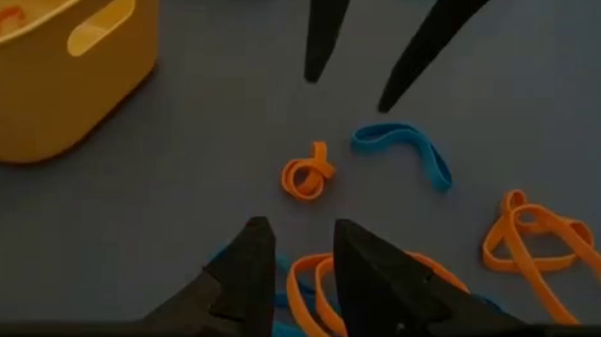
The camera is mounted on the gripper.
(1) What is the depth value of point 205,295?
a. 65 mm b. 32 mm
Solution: a
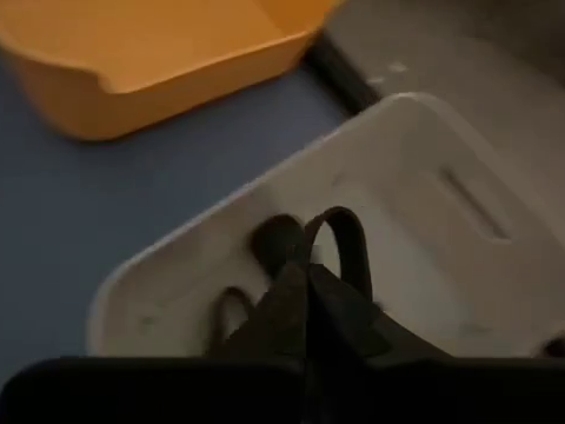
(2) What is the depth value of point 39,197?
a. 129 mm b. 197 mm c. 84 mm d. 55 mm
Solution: b
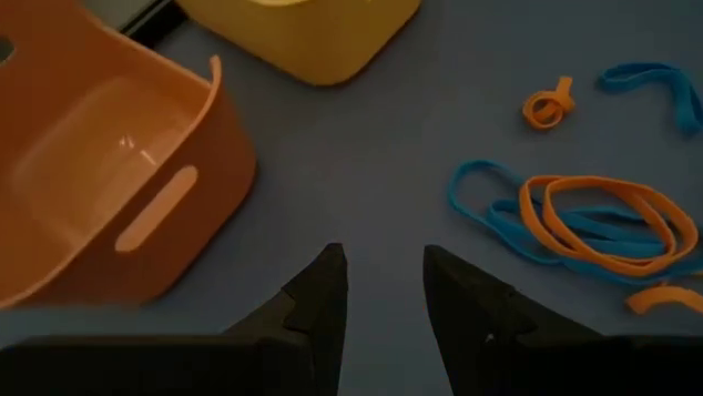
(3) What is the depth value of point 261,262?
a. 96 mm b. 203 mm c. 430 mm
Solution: b
